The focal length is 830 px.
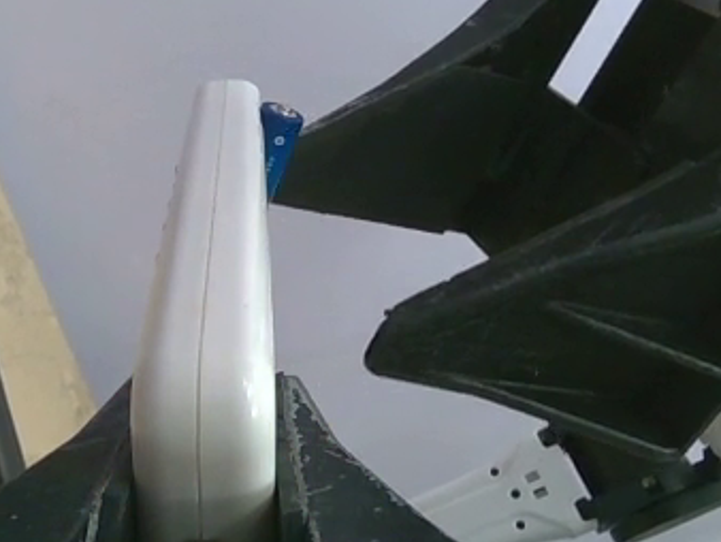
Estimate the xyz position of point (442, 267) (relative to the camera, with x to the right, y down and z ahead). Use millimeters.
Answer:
(79, -3, 843)

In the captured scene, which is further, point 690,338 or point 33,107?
point 33,107

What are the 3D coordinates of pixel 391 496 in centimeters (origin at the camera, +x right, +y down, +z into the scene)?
(0.3, 2.4, 9.2)

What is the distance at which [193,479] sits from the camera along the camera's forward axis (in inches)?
3.54

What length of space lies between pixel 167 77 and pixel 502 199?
0.626 meters

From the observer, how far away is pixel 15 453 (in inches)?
21.35

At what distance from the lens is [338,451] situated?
0.344 feet

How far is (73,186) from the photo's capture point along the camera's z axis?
2.632 feet

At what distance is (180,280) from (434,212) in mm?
148

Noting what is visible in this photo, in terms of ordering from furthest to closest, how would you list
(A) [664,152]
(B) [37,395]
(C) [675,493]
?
(B) [37,395] → (C) [675,493] → (A) [664,152]

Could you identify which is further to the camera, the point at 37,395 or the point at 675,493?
the point at 37,395

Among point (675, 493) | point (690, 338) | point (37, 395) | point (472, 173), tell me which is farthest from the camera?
point (37, 395)

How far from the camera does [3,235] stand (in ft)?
2.353

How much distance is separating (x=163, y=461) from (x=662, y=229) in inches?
4.46

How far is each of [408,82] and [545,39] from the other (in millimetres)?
41

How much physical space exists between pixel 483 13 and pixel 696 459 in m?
0.379

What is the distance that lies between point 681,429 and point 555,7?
4.39 inches

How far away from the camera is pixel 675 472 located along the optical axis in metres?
0.509

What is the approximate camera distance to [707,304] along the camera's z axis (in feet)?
0.624

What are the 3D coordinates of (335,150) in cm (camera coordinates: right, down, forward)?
(-0.7, -3.1, 21.8)

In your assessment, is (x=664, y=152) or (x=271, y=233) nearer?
(x=664, y=152)

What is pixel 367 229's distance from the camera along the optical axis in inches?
32.85

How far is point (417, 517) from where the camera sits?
3.40 inches
